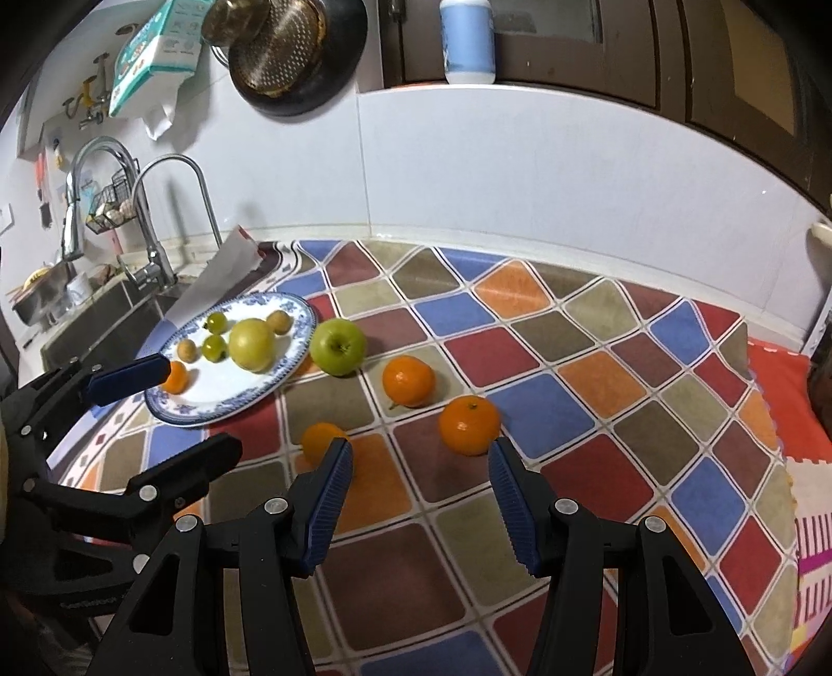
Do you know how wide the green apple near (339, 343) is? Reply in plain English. I'd say 4.7 centimetres.
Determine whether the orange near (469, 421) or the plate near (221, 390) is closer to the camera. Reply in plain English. That's the orange.
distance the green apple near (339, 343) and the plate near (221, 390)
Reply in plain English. Around 13.3 centimetres, point to point.
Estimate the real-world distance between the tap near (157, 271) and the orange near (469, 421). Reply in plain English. Approximately 69.8 centimetres.
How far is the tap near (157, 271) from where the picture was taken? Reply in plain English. About 49.3 centimetres from the camera.
